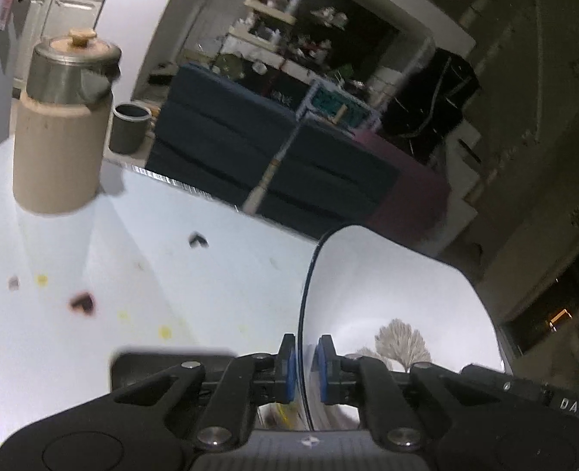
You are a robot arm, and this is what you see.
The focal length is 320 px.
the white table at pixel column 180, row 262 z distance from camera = 1.3 ft
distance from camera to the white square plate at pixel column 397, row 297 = 0.6 ft
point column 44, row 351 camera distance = 0.7 ft
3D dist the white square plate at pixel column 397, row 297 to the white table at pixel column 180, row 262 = 1.0 ft
